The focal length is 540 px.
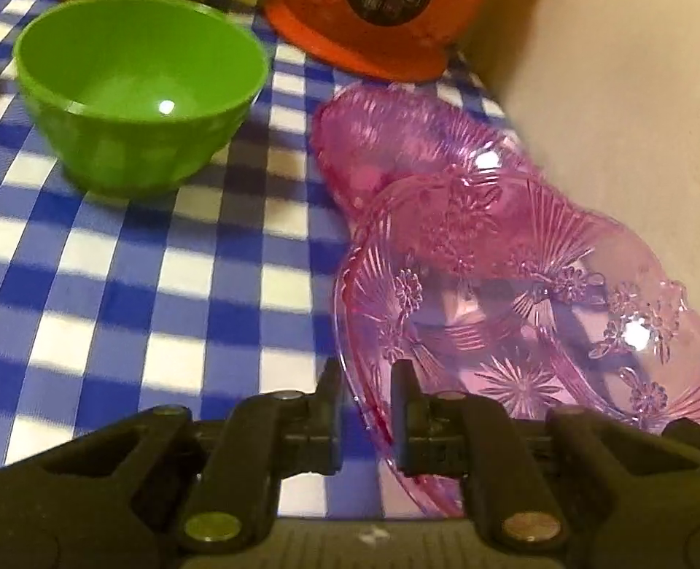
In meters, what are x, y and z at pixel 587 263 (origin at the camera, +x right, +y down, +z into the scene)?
(0.106, -0.008, 0.227)

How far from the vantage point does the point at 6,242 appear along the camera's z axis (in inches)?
9.79

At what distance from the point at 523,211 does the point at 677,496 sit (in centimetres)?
18.0

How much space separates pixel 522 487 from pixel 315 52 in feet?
1.56

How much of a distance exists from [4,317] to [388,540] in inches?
9.29

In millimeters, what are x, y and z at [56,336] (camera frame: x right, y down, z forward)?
(-138, 27, 230)

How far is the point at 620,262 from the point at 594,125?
0.26 meters

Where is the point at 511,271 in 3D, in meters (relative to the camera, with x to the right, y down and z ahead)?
(0.069, -0.005, 0.225)

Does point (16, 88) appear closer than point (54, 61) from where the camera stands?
No

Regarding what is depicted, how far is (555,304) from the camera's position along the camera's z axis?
0.735ft

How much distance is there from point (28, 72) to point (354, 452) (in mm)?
261

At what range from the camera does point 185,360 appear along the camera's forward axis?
24.8 cm

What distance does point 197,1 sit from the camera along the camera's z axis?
493 millimetres

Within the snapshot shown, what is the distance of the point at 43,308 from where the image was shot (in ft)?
0.77

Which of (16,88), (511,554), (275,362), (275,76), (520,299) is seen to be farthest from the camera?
(275,76)

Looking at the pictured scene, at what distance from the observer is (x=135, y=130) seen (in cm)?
23.3

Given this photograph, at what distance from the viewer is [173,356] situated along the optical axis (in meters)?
0.25

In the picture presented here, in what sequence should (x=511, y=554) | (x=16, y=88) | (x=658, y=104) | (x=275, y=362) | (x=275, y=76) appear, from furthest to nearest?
(x=275, y=76) → (x=658, y=104) → (x=16, y=88) → (x=275, y=362) → (x=511, y=554)

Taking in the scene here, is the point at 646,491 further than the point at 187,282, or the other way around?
the point at 187,282

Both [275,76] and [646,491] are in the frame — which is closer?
[646,491]

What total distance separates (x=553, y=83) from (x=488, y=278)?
35.2 centimetres

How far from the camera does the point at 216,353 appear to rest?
0.843 ft

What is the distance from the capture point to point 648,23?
1.185 ft
